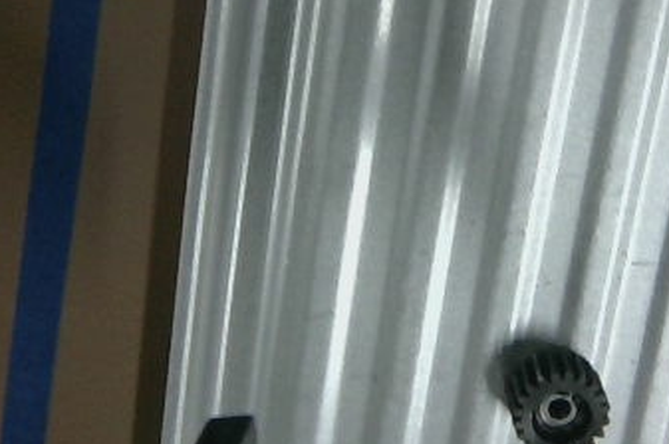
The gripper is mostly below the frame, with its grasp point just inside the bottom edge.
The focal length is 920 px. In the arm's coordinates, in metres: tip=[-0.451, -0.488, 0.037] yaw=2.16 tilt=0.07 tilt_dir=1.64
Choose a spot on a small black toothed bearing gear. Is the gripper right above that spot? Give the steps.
Small black toothed bearing gear: pixel (556, 401)
Spot straight below the gripper: (483, 326)
Offset right in the picture ≈ 0.016 m
Offset up in the picture ≈ -0.017 m
Picture right, in the arm's axes = (cos(yaw), sin(yaw)) = (cos(2.16), sin(2.16)) = (-0.556, 0.831)
Picture up, in the arm's axes = (-sin(yaw), cos(yaw)) = (-0.831, -0.556)
Move = offset right × picture right + offset up × picture up = 0.016 × (-0.556, 0.831) + (-0.017) × (-0.831, -0.556) = (0.005, 0.023) m
Target = tip + move = (-0.451, -0.488) + (0.005, 0.023) = (-0.446, -0.465) m
Length of the move = √(0.005² + 0.023²) = 0.024 m
Lined up (within 0.02 m)? 0.024 ≥ 0.02, so no
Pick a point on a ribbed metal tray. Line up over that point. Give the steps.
Ribbed metal tray: pixel (642, 10)
Spot straight below the gripper: (483, 326)
Offset right in the picture ≈ 0.035 m
Offset up in the picture ≈ 0.070 m
Picture right, in the arm's axes = (cos(yaw), sin(yaw)) = (cos(2.16), sin(2.16)) = (-0.556, 0.831)
Picture up, in the arm's axes = (-sin(yaw), cos(yaw)) = (-0.831, -0.556)
Move = offset right × picture right + offset up × picture up = 0.035 × (-0.556, 0.831) + 0.070 × (-0.831, -0.556) = (-0.078, -0.010) m
Target = tip + move = (-0.451, -0.488) + (-0.078, -0.010) = (-0.529, -0.498) m
Length of the move = √((-0.078)² + (-0.010)²) = 0.079 m
Lined up before the move (within 0.02 m)? 0.079 ≥ 0.02, so no
